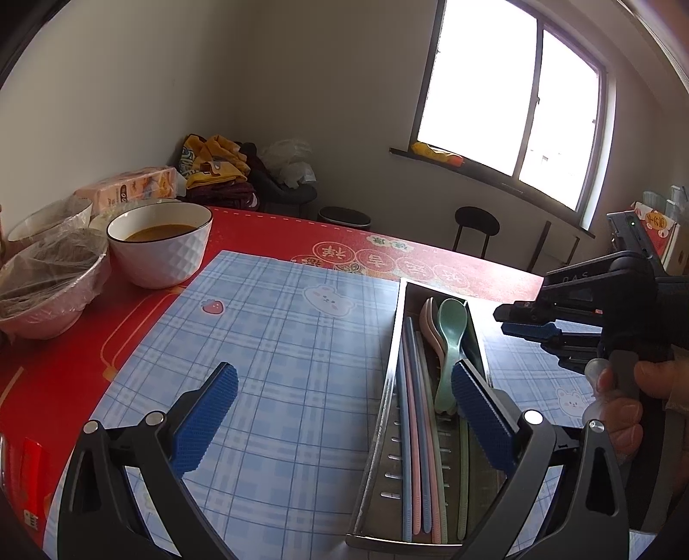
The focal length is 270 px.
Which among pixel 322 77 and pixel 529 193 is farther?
pixel 529 193

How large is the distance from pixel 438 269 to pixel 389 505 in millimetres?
419

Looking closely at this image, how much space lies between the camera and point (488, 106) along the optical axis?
1.052m

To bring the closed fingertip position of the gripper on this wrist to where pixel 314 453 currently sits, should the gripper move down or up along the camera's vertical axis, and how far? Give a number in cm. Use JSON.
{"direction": "down", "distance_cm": 8.2}

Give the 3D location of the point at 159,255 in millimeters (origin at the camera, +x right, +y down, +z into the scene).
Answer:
(-195, -33, 234)

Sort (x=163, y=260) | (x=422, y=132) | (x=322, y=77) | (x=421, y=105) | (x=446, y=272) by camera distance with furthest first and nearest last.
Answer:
1. (x=422, y=132)
2. (x=421, y=105)
3. (x=322, y=77)
4. (x=446, y=272)
5. (x=163, y=260)

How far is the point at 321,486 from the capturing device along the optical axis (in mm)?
138

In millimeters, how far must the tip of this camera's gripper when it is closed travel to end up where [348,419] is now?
91

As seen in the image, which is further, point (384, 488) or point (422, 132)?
point (422, 132)

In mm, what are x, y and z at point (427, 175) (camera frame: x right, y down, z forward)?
(410, -536, 1156)

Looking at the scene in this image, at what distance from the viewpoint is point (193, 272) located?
0.303 metres

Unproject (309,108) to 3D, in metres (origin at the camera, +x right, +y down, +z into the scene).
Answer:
(-0.151, -0.817, 1.012)

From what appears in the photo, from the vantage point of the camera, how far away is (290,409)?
18.7cm

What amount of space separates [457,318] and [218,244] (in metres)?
0.371

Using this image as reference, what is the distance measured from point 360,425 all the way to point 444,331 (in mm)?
140

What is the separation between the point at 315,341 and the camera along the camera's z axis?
0.850 feet

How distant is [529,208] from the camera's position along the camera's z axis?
3.920 ft

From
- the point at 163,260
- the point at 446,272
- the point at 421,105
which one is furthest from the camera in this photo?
the point at 421,105

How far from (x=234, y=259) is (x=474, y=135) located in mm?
1425

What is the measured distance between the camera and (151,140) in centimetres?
54.4

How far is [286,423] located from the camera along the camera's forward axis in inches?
6.91

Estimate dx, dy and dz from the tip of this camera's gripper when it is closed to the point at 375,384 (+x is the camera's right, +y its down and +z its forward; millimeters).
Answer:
(30, 53, 95)

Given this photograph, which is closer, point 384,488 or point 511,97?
point 384,488

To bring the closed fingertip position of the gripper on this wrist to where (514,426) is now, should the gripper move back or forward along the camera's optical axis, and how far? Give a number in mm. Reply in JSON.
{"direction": "back", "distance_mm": 71}

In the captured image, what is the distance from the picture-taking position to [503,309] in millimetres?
197

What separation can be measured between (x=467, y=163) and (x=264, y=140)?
3.264 ft

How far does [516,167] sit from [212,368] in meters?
1.707
